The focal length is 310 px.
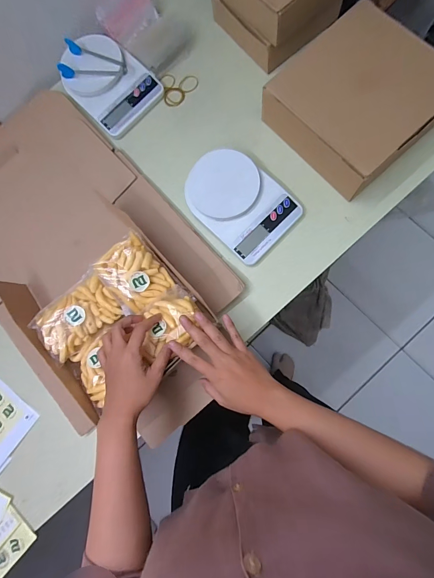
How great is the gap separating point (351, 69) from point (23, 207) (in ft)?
1.968

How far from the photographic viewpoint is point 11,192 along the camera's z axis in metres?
0.563

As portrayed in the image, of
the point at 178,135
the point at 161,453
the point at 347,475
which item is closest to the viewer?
the point at 347,475

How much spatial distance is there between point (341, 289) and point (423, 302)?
11.56 inches

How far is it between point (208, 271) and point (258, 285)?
0.084 meters

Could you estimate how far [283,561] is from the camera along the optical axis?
18.8cm

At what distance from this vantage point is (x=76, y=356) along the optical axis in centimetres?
45.4

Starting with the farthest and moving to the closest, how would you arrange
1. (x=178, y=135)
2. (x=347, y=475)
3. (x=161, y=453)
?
(x=161, y=453) → (x=178, y=135) → (x=347, y=475)

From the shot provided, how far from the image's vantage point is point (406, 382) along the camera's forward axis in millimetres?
1151

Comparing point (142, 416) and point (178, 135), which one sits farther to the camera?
point (178, 135)

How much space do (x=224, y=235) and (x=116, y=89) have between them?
337 millimetres

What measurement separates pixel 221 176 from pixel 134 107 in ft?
0.737

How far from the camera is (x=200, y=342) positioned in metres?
0.398

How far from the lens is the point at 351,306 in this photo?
1.227m

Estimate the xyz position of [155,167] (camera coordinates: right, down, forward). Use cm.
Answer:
(-10.8, -21.5, 54.1)

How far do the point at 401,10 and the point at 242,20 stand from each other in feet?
3.055

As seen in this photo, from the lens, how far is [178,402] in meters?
0.476

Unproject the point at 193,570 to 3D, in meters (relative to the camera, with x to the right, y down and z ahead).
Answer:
(-0.015, 0.183, 0.197)

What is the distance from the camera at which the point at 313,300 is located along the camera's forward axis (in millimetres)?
1240

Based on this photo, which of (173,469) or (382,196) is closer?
(382,196)

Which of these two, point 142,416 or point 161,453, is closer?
point 142,416

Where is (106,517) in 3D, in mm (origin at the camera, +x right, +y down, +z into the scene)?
(-115, 239, 319)

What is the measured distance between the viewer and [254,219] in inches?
19.12
